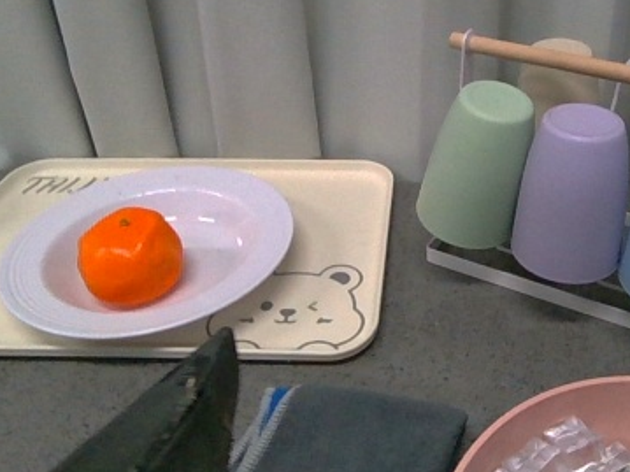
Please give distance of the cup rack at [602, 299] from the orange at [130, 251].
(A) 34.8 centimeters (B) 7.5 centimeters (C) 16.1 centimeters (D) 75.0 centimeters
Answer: (A) 34.8 centimeters
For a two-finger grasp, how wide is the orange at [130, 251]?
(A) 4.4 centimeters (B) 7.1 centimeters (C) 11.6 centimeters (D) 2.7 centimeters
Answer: (B) 7.1 centimeters
